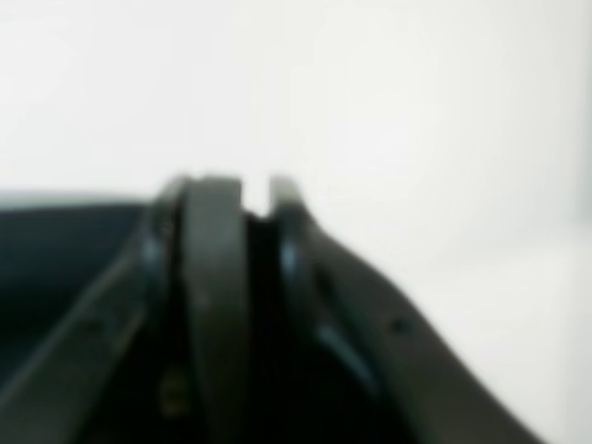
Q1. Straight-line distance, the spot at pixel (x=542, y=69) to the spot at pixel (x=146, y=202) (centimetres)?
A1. 13.0

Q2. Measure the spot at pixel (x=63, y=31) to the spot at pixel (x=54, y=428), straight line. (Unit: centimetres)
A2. 14.9

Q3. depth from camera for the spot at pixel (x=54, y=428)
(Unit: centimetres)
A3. 6.4

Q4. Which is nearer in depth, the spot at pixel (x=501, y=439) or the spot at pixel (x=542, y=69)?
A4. spot at pixel (x=501, y=439)

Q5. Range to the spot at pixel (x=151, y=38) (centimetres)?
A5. 19.3

